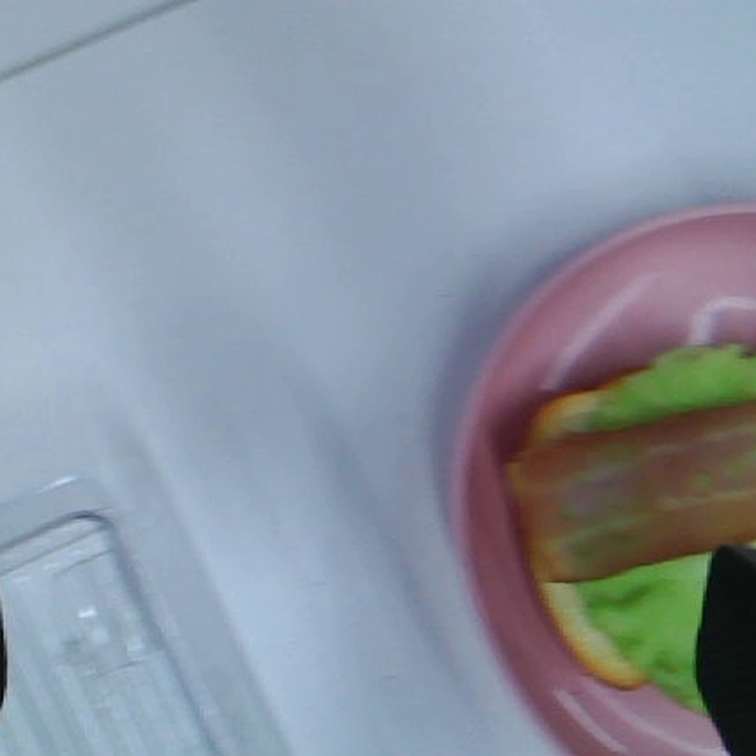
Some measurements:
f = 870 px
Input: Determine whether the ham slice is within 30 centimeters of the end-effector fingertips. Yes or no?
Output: yes
